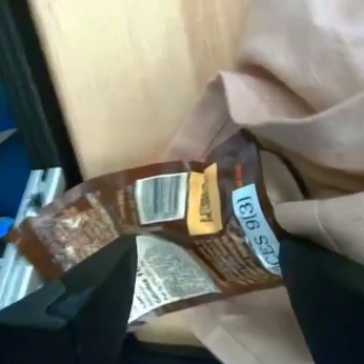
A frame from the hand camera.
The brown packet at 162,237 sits 3.9 centimeters from the gripper's fingertips.
